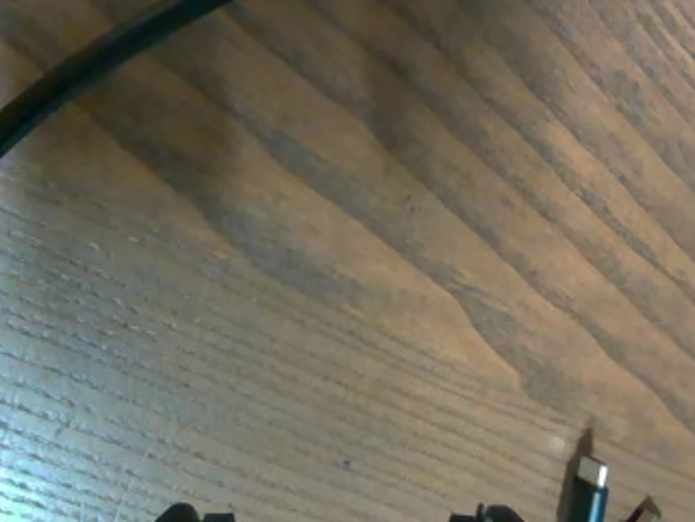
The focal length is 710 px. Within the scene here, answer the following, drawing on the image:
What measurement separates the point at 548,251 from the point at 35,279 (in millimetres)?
117

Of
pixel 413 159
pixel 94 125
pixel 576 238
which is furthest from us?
pixel 576 238

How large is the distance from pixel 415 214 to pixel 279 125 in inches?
1.48

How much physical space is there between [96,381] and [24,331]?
1.7 cm

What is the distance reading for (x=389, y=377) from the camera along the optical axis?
0.166 meters

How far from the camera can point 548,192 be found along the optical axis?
172 millimetres

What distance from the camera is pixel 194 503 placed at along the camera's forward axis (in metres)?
0.154

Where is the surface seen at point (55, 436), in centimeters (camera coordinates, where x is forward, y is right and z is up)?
(13.8, -5.8, -3.5)

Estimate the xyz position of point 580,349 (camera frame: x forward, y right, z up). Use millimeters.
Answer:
(189, 62, -24)

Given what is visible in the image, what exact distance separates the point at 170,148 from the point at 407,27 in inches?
2.16

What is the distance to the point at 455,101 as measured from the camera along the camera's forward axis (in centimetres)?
15.6

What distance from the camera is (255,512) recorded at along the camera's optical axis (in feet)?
0.527

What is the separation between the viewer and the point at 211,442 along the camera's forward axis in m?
0.152

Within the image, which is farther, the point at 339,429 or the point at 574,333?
the point at 574,333

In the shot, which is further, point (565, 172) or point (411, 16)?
point (565, 172)

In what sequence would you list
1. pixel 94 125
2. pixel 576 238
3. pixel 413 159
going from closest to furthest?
1. pixel 94 125
2. pixel 413 159
3. pixel 576 238

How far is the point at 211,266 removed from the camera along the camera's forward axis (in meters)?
0.143

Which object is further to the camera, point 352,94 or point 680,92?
point 680,92

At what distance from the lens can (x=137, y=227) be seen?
0.445 ft

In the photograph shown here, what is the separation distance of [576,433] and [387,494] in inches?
2.33

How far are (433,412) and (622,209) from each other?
0.234 feet

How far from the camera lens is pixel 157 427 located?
0.146 m

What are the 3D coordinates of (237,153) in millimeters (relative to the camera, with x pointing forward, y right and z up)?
(140, -22, 21)
